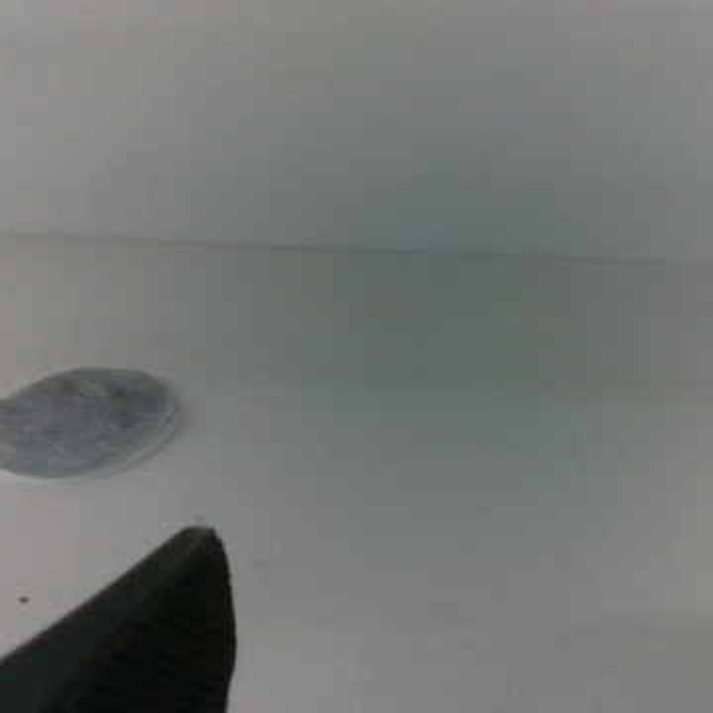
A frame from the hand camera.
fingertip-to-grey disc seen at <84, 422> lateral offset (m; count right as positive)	-0.185
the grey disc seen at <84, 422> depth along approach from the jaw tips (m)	0.289
